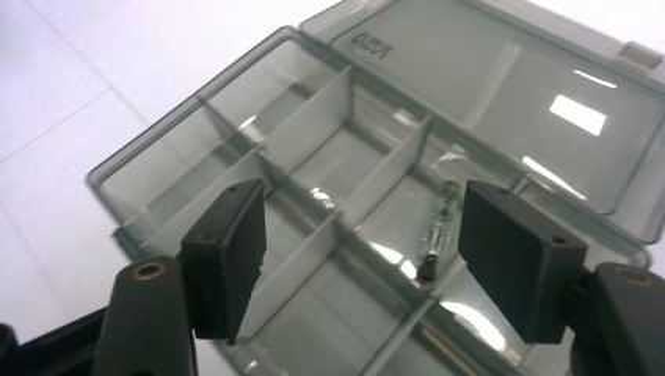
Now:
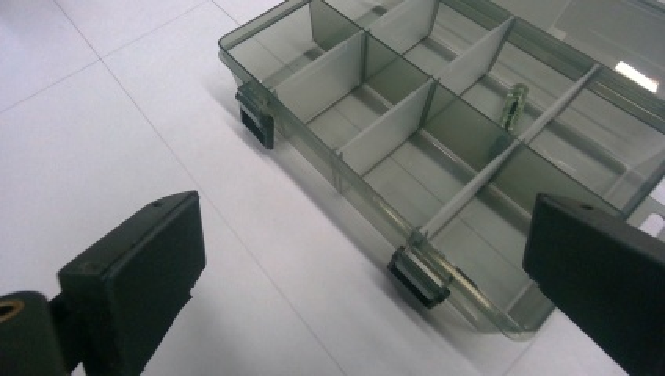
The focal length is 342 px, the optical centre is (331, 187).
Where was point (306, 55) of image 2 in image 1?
[215, 154]
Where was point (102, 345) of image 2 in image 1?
on the gripper
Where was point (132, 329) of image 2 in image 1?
on the gripper
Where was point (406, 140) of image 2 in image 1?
[326, 260]
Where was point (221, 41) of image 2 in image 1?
[92, 175]
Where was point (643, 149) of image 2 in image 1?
[595, 249]
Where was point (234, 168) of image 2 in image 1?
hidden
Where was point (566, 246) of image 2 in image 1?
on the gripper
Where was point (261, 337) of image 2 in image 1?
out of view
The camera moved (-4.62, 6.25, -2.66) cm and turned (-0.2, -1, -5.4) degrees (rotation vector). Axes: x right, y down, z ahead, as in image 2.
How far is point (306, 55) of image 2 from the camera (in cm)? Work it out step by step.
Same point in image 1: (215, 154)
Lens distortion: small
With the camera's turn undone = (215, 154) rotated by (0.2, 1, 5.4) degrees = (225, 143)
Shift in y = 143 - 55 = 88 px
Pixels from centre = 143 - 187 = -44 px
Depth = (focal length * move down - pixels from centre * move ahead) / shift = (342 * 6.25 - (-44) * (-2.66)) / 88 = (2137.5 - 117.04) / 88 = 2020.46 / 88 = 23.0 cm
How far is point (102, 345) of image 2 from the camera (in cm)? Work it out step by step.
Same point in image 1: it moves with the camera, so can't triangulate
Estimated depth ~ 5.9 cm
